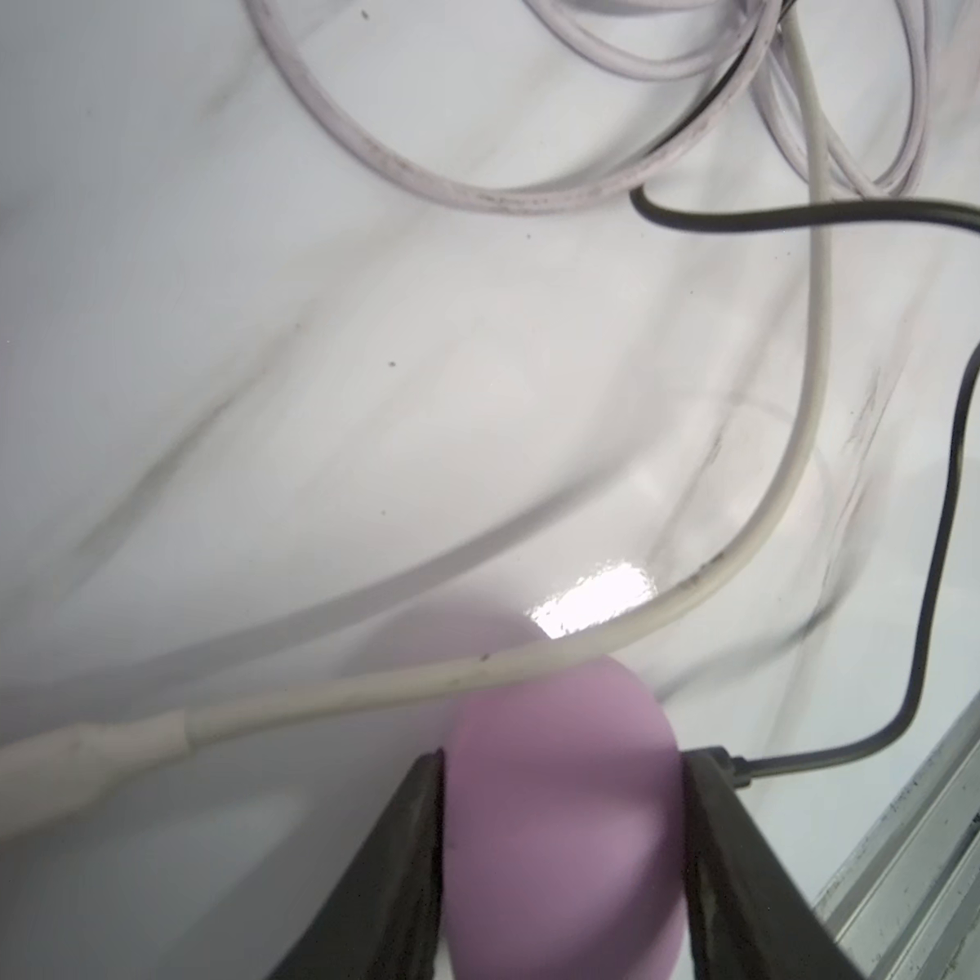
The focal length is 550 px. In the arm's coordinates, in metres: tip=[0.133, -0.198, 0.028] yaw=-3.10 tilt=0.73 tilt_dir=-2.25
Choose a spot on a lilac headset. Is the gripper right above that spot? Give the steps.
Lilac headset: pixel (556, 856)
Where the gripper would land: (569, 788)
Gap right in the image ~ -0.012 m
Gap up in the image ~ 0.000 m
Image right, in the arm's axes = (cos(yaw), sin(yaw)) = (cos(-3.10), sin(-3.10)) = (-0.999, -0.042)
Image up, in the arm's axes = (-sin(yaw), cos(yaw)) = (0.042, -0.999)
Move = gap right * image right + gap up * image up = -0.012 * (-0.999, -0.042) + 0.000 * (0.042, -0.999) = (0.012, 0.001) m
New position = tip + move = (0.133, -0.198) + (0.012, 0.001) = (0.145, -0.197) m
Length of the move = sqrt(0.012**2 + 0.001**2) = 0.012 m
Lined up (within 0.02 m)? 0.012 < 0.02, so yes
